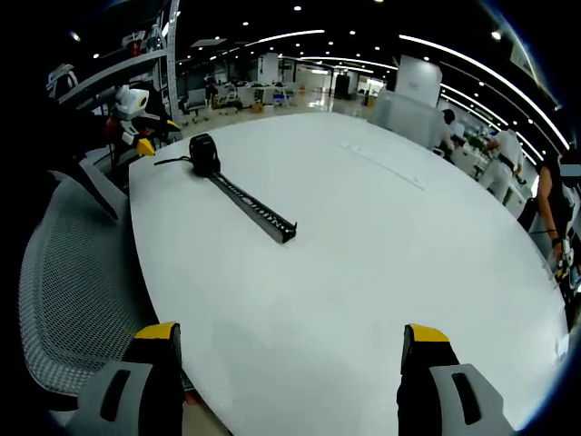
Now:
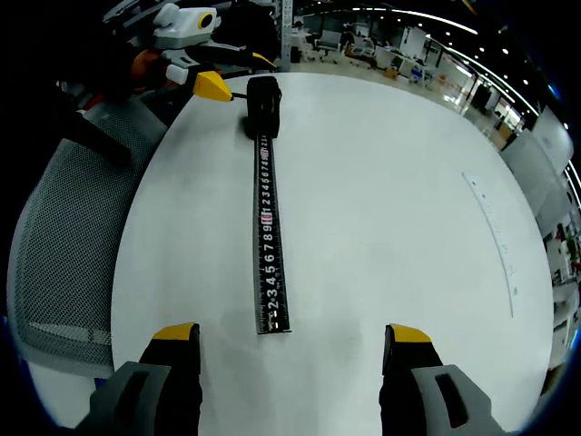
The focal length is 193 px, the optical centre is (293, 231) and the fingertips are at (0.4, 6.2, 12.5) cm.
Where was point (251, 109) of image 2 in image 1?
[197, 158]
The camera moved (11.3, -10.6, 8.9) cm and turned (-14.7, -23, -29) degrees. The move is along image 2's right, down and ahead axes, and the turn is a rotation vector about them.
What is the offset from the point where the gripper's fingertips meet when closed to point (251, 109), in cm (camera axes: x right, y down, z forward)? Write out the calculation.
Same point in image 1: (197, 158)
Lens distortion: large, but it mostly cancels out here
Corrected for the turn = (197, 158) rotated by (14.7, 23, 29) degrees = (333, 81)
Parallax in x = 333 - 251 = 82 px
Pixels from centre = 333 - 293 = 40 px
Depth = (focal length × move right - pixels from centre × move ahead) / parallax = (193 × 11.3 - 40 × 8.9) / 82 = (2180.9 - 356) / 82 = 1824.9 / 82 = 22.3 cm
Right of the camera ≈ -5.8 cm
Down from the camera ≈ -16.8 cm
Offset = (right, down, depth) - fingertips = (-5.8, -16.8, 22.3) - (0.4, 6.2, 12.5) = (-6.2, -23.0, 9.8) cm
Would closing now pinch that exact spot? no
